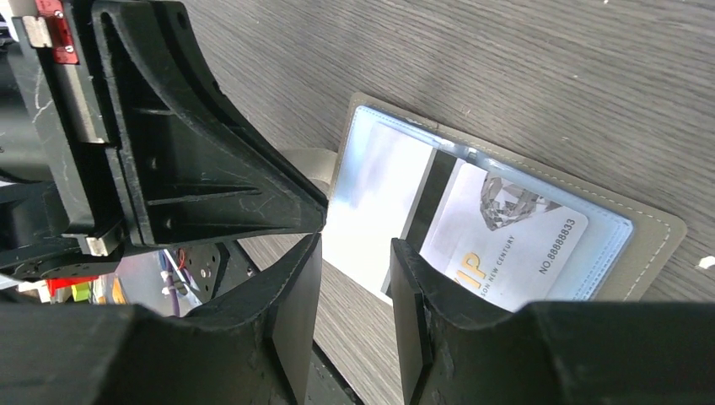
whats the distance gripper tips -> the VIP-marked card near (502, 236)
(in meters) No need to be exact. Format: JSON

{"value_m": 0.06}

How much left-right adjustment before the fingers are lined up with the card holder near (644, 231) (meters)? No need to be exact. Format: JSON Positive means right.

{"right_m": 0.10}

